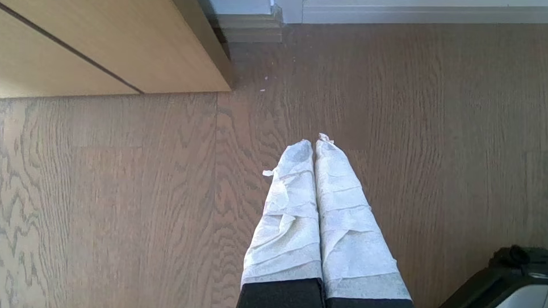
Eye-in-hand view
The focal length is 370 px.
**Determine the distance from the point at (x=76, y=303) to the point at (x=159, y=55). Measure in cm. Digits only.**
47

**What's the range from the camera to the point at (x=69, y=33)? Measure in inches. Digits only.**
16

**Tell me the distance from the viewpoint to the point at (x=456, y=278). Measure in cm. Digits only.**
60

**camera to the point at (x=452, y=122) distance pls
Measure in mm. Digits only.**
630

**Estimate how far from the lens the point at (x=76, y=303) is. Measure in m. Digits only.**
0.63

